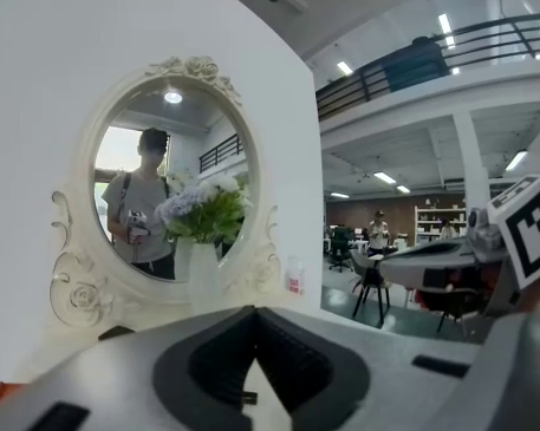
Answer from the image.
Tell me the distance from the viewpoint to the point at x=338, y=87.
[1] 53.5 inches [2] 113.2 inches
[2]
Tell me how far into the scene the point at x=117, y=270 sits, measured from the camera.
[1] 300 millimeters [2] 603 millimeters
[1]
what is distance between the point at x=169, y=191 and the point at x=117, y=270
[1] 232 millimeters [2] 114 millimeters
[1]
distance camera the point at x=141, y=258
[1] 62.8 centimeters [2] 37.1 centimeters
[2]
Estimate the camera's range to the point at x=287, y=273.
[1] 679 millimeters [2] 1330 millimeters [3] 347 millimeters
[1]
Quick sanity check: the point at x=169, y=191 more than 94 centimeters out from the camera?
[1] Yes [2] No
[2]
